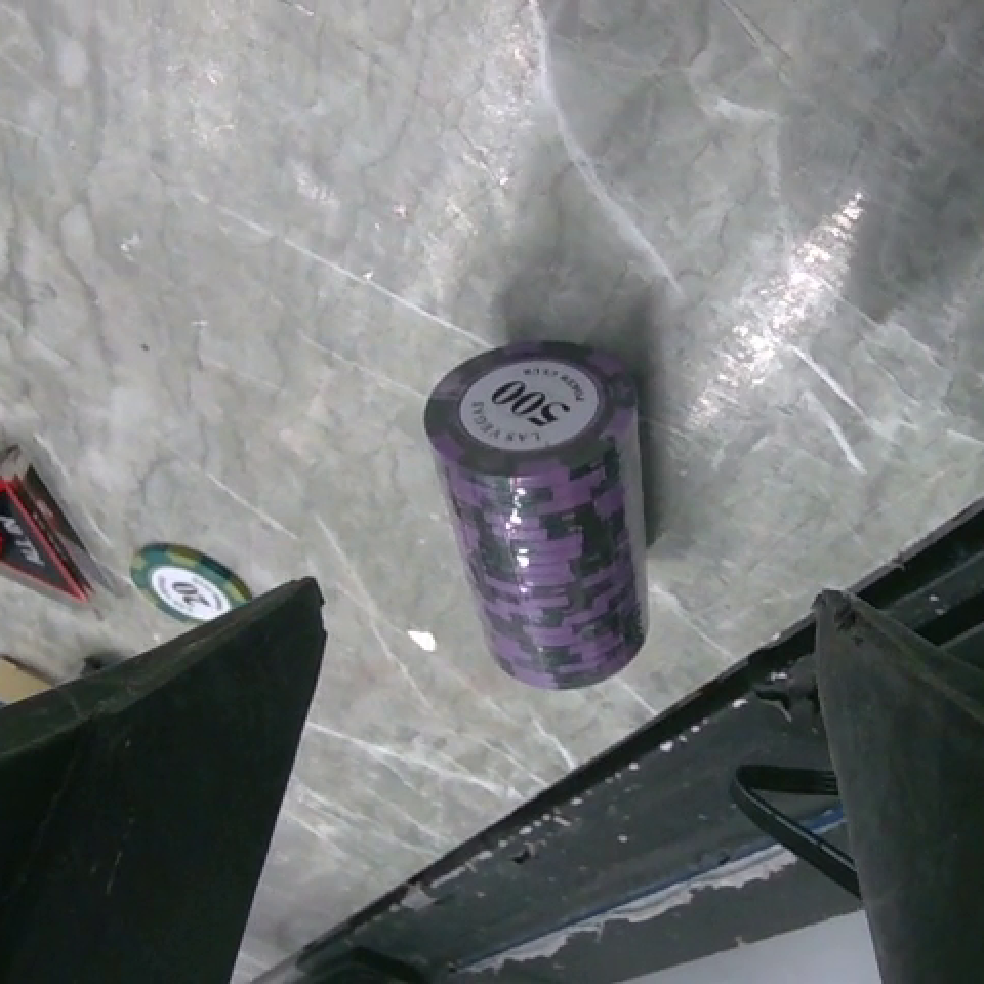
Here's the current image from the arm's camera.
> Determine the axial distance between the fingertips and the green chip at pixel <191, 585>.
Only counting the approach direction, the green chip at pixel <191, 585> is forward of the fingertip plane by 7.1 cm.
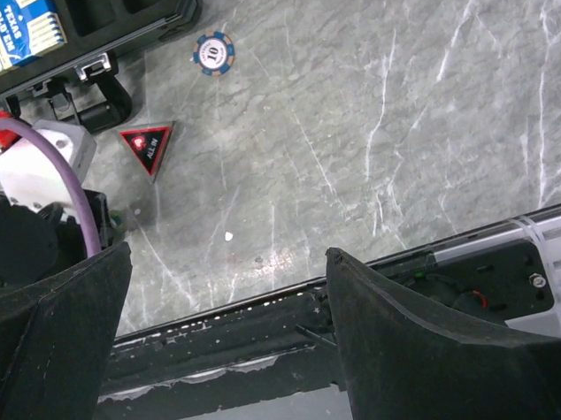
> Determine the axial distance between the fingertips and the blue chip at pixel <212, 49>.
Only counting the approach direction, the blue chip at pixel <212, 49> is forward of the fingertip plane by 26.6 cm.
